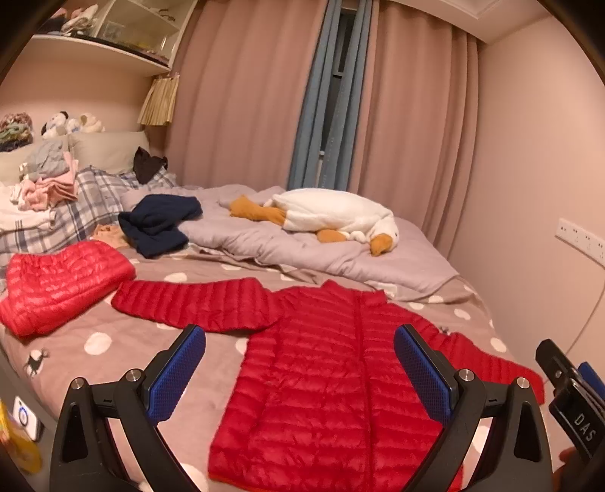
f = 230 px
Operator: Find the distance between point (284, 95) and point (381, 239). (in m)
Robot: ~1.110 m
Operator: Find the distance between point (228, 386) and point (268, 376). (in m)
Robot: ~0.071 m
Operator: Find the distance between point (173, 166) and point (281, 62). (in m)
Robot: ~1.065 m
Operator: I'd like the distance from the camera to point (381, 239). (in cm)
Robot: ~89.1 cm
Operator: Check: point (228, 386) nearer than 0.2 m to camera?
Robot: no
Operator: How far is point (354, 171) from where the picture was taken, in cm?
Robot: ~134.8 cm
